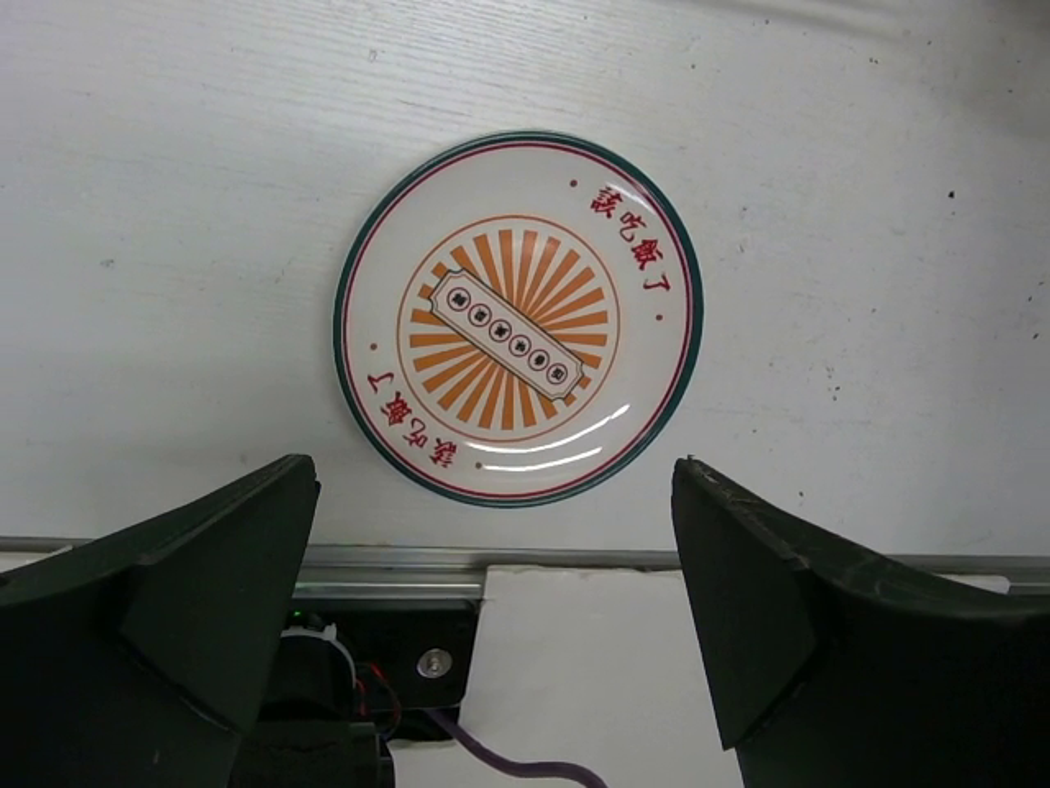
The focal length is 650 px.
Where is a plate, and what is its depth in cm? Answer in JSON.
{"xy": [519, 302], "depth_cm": 31.1}
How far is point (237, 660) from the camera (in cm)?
11.0
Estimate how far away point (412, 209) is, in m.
0.285
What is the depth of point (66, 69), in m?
0.247
